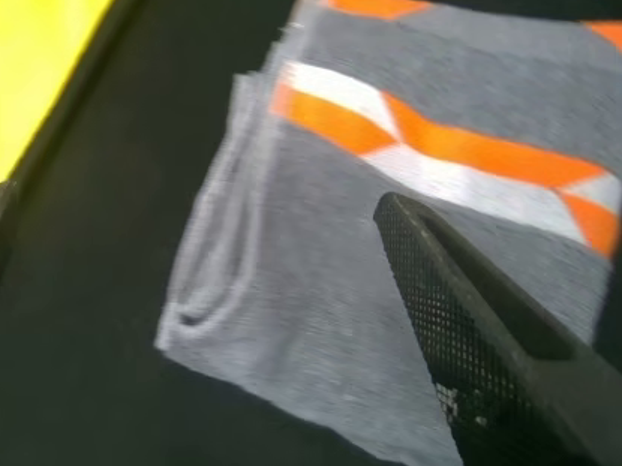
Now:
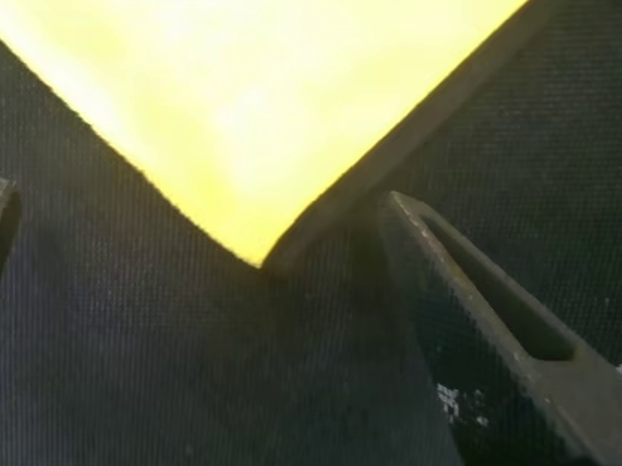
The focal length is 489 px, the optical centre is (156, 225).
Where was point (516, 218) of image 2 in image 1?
[94, 214]
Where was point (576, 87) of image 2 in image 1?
[101, 137]
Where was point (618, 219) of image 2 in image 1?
[150, 200]
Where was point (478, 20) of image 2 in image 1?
[36, 119]
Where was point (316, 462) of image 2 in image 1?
[27, 398]
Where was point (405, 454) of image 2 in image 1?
[79, 380]
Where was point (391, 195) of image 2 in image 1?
on the gripper
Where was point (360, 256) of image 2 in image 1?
[16, 258]
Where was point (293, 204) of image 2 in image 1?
out of view
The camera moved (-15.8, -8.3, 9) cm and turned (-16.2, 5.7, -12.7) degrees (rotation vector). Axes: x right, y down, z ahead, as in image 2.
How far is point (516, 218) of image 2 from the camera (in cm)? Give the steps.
Same point in image 1: (94, 214)
Lens distortion: small
Corrected for the turn = (94, 214) rotated by (16.2, -5.7, 12.7) degrees = (60, 50)
Parallax in x = 60 - 516 = -456 px
Pixels from centre = 60 - 156 = -96 px
Depth = (focal length * move right - pixels from centre * move ahead) / parallax = (489 * (-15.8) - (-96) * 9) / (-456) = (-7726.2 - (-864)) / (-456) = -6862.2 / (-456) = 15.0 cm
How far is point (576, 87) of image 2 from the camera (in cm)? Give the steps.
Same point in image 1: (101, 137)
Lens distortion: small
Corrected for the turn = (101, 137) rotated by (16.2, -5.7, 12.7) degrees = (83, -37)
Parallax in x = 83 - 576 = -493 px
Pixels from centre = 83 - 156 = -73 px
Depth = (focal length * move right - pixels from centre * move ahead) / parallax = (489 * (-15.8) - (-73) * 9) / (-493) = (-7726.2 - (-657)) / (-493) = -7069.2 / (-493) = 14.3 cm
